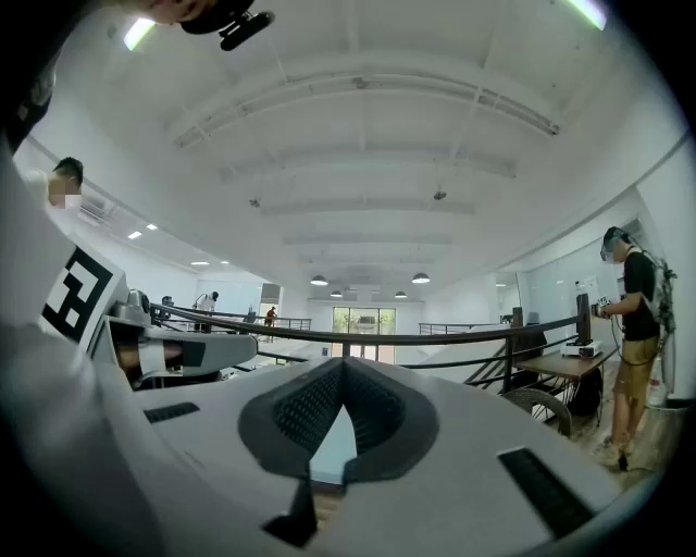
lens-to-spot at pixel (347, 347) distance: 1.2 meters
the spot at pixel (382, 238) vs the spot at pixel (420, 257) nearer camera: the spot at pixel (382, 238)
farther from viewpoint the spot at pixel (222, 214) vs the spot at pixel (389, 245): the spot at pixel (389, 245)
